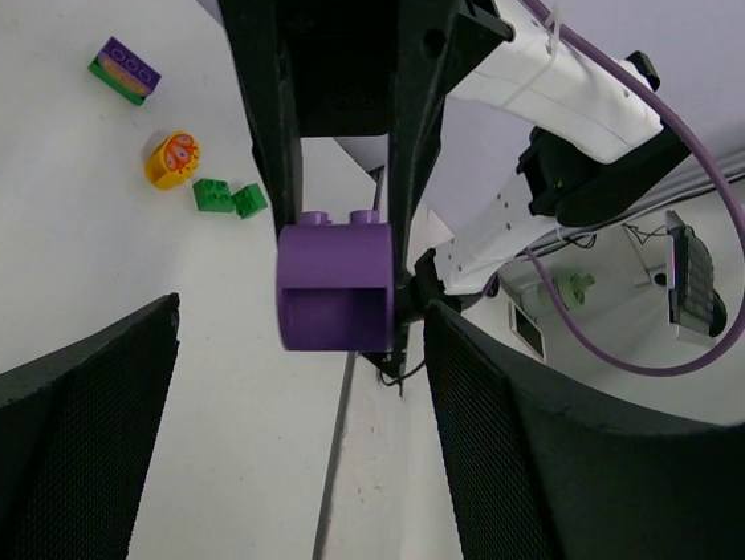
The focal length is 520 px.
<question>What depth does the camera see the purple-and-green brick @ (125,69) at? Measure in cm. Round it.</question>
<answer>53 cm</answer>
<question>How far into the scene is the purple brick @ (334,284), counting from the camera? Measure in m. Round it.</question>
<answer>0.15 m</answer>
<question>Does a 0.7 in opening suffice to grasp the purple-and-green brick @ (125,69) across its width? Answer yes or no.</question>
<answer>no</answer>
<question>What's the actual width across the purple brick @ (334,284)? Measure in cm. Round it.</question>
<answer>3 cm</answer>
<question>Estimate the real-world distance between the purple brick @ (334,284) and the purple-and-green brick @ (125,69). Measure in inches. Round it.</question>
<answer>19 in</answer>
